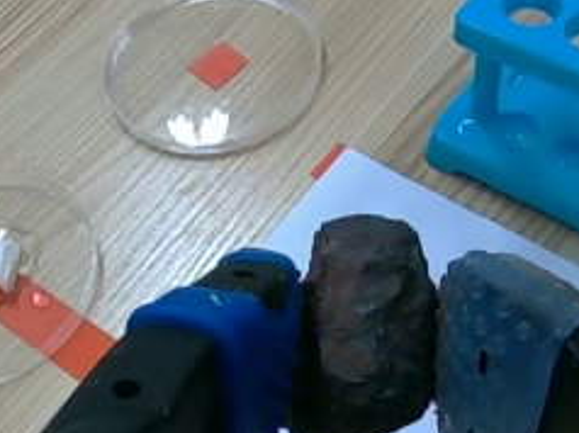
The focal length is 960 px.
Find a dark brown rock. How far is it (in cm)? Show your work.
Position in the image: (368, 317)
Opposite edges: (305, 334), (433, 346)
Size in the image = sqrt((433 - 305)**2 + (346 - 334)**2) = 129 px
Real size ~ 2.0 cm
Distance from the camera = focal length * real size / size in the image = 960 * 2.0 / 129 = 14.9 cm
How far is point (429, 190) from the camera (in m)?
0.358
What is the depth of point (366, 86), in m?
0.390
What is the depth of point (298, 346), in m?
0.147
